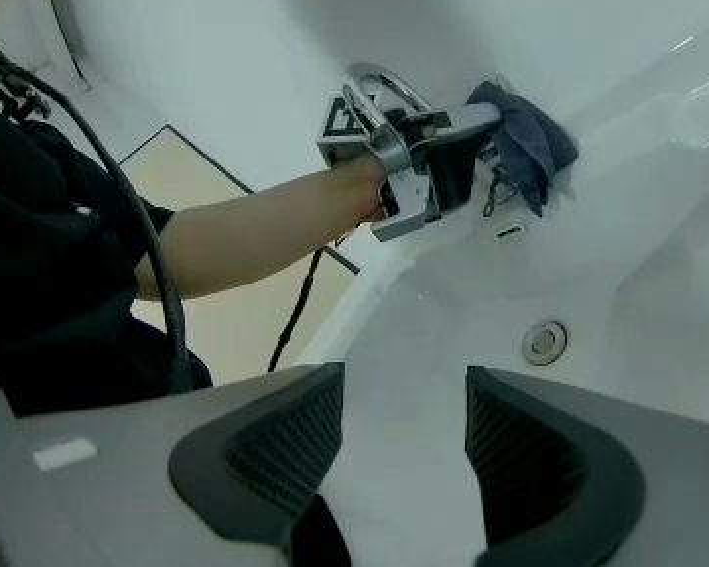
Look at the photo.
what is distance of the spot at pixel (434, 140) to the camera
Use mm. Tell me briefly.
=> About 265 millimeters.
what is distance of the drain at pixel (544, 339) to the camera
Use mm. Tell me briefly.
=> About 347 millimeters.
what is distance of the cloth at pixel (526, 140) to the camera
Use mm. Tell me briefly.
=> About 240 millimeters.
what is distance of the spot at pixel (532, 296) to the camera
Use mm. Tell me briefly.
=> About 390 millimeters.
what is distance of the spot at pixel (343, 18) to the camera
Use mm. Tell me briefly.
=> About 342 millimeters.
what is distance of the spot at pixel (414, 479) to the camera
Use mm. Tell me briefly.
=> About 383 millimeters.
